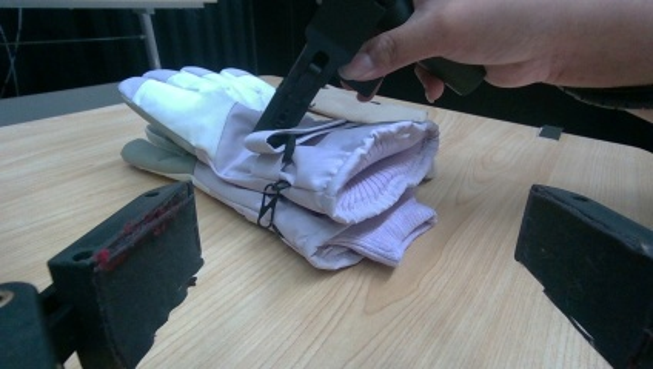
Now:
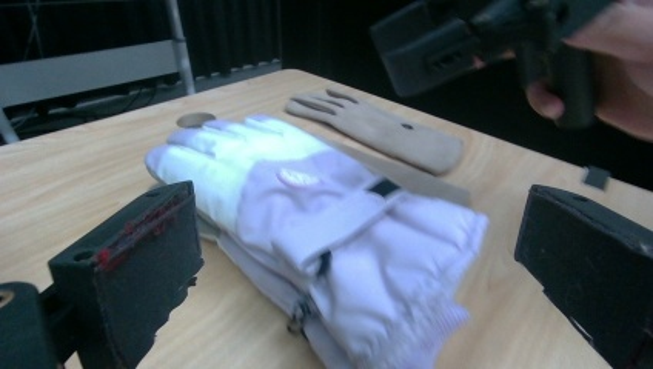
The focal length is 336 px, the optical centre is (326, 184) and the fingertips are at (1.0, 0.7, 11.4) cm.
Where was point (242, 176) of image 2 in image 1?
[225, 110]
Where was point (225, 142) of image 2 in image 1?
[205, 84]
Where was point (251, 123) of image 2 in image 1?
[230, 77]
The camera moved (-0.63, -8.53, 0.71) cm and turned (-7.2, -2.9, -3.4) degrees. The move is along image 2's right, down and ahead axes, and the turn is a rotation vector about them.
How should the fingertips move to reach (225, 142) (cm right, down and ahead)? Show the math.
Match in image 1: (205, 84)
Lens distortion: small
With the camera's turn undone = (205, 84) rotated by (7.2, 2.9, 3.4) degrees = (226, 31)
Shift in y = 31 − 142 = -111 px
Pixels from centre = 31 − 184 = -153 px
Depth = (focal length × move down − pixels from centre × move ahead) / shift = (336 × (-8.53) − (-153) × 0.71) / (-111) = (-2866.08 − (-108.63)) / (-111) = -2757.45 / (-111) = 24.8 cm
Right of the camera = (x − centre x) × depth / focal length = (225 − 326) × 24.8 / 336 = -7.5 cm
Down from the camera = (y − centre y) × depth / focal length = (142 − 184) × 24.8 / 336 = -3.1 cm
From the fingertips = (right, down, depth) − fingertips = (-7.5, -3.1, 24.8) − (1.0, 0.7, 11.4) = (-8.5, -3.8, 13.4) cm
Would closing now pinch that exact spot? no
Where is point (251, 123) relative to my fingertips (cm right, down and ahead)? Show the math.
Match in image 1: (230, 77)
Lens distortion: small
With the camera's turn undone = (230, 77) rotated by (7.2, 2.9, 3.4) degrees = (252, 25)
Shift in y = 25 − 123 = -98 px
Pixels from centre = 25 − 184 = -159 px
Depth = (focal length × move down − pixels from centre × move ahead) / shift = (336 × (-8.53) − (-159) × 0.71) / (-98) = (-2866.08 − (-112.89)) / (-98) = -2753.19 / (-98) = 28.1 cm
Right of the camera = (x − centre x) × depth / focal length = (251 − 326) × 28.1 / 336 = -6.3 cm
Down from the camera = (y − centre y) × depth / focal length = (123 − 184) × 28.1 / 336 = -5.1 cm
From the fingertips = (right, down, depth) − fingertips = (-6.3, -5.1, 28.1) − (1.0, 0.7, 11.4) = (-7.3, -5.8, 16.7) cm
Would closing now pinch that exact spot? no
